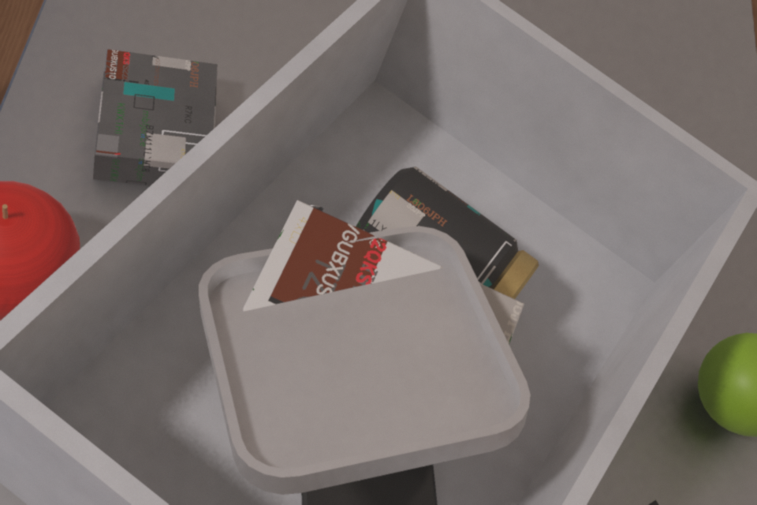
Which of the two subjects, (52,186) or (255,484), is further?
(52,186)

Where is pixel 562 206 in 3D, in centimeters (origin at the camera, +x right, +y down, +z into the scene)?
(12.7, -3.2, 73.1)

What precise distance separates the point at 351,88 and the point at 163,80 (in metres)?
0.124

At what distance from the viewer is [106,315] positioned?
0.562 metres

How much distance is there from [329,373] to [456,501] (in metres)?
0.148

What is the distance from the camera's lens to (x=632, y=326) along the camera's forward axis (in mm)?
682

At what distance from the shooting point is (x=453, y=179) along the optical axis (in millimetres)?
728

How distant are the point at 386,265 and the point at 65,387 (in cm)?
19.0

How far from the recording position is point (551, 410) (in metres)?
0.656

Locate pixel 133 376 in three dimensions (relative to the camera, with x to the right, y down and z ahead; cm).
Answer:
(-13.7, 7.0, 59.6)

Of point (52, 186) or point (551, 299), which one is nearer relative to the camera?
point (52, 186)

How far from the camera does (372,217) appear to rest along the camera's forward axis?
62.3cm

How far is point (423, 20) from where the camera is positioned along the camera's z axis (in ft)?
2.269

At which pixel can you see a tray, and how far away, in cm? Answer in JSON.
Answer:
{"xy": [361, 371], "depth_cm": 51.1}

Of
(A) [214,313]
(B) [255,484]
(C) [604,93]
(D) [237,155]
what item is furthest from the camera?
(C) [604,93]

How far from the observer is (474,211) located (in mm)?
639

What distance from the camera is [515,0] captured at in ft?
2.756

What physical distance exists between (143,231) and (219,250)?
127mm
